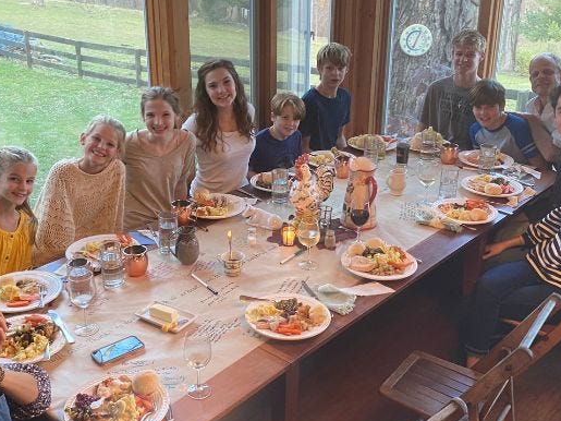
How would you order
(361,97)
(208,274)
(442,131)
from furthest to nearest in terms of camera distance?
(361,97) → (442,131) → (208,274)

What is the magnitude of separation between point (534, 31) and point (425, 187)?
1823 mm

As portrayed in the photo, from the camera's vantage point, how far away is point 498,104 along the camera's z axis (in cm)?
359

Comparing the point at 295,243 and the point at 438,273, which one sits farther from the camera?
the point at 438,273

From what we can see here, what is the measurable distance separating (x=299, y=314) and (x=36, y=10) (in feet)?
7.23

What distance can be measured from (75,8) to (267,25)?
4.97ft

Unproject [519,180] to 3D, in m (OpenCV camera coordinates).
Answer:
(1.28, -0.16, 3.36)

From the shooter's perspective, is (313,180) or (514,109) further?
(514,109)

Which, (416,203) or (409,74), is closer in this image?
(416,203)

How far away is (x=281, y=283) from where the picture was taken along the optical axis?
7.11 ft

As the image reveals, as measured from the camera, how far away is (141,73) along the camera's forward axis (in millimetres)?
3651

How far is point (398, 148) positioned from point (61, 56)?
191cm

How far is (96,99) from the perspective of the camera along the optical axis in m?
3.45

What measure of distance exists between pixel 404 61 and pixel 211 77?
7.14ft

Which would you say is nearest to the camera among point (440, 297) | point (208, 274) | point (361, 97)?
point (208, 274)

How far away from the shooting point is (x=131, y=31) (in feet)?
11.7

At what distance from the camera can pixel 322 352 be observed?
9.67ft

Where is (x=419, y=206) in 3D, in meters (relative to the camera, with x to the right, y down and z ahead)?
(0.67, -0.02, 2.98)

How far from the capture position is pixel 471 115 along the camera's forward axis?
4026 millimetres

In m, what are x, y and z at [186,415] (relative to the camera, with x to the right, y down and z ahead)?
(-0.23, 0.51, 1.51)

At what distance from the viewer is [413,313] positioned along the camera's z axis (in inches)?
132

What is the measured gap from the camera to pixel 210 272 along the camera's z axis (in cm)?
222

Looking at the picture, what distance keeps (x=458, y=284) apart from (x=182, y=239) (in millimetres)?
1933
